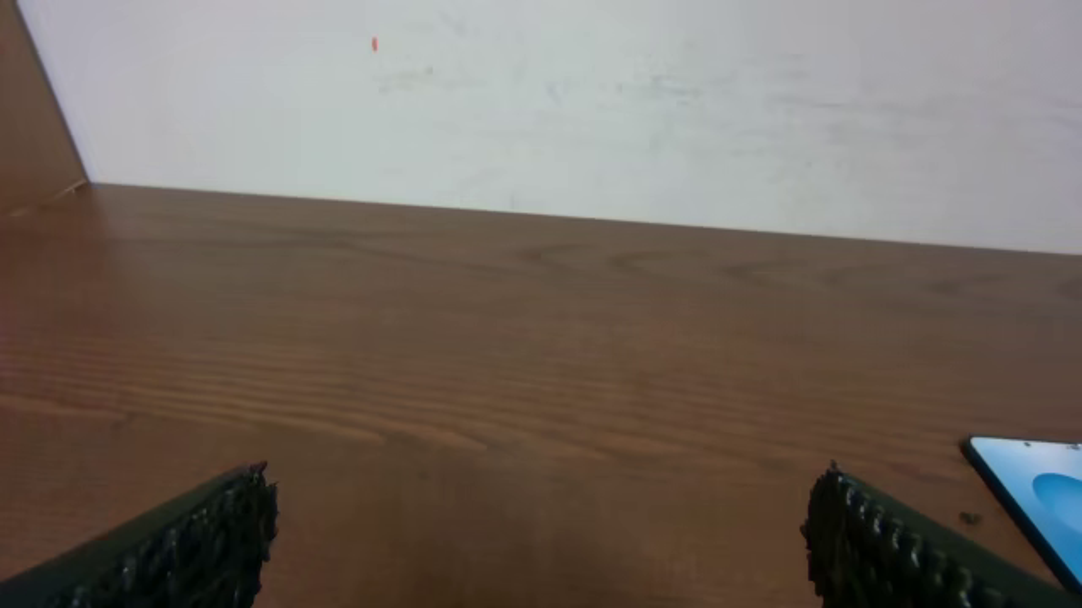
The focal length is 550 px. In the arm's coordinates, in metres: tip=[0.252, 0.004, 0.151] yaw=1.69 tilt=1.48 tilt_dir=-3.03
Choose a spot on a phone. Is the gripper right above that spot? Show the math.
Phone: at (1032, 470)
Where the gripper would land: below the image
Error right in the image ≈ 0.296 m
Error up in the image ≈ 0.158 m
Image right, in the arm's axes = (cos(yaw), sin(yaw)) = (cos(1.69), sin(1.69)) = (-0.119, 0.993)
Image up, in the arm's axes = (-sin(yaw), cos(yaw)) = (-0.993, -0.119)
Move = error right × image right + error up × image up = 0.296 × (-0.119, 0.993) + 0.158 × (-0.993, -0.119) = (-0.192, 0.275) m
New position = tip + move = (0.252, 0.004) + (-0.192, 0.275) = (0.060, 0.279) m
Distance to move = √((-0.192)² + 0.275²) = 0.335 m
Lined up (within 0.02 m)? 0.335 ≥ 0.02, so no
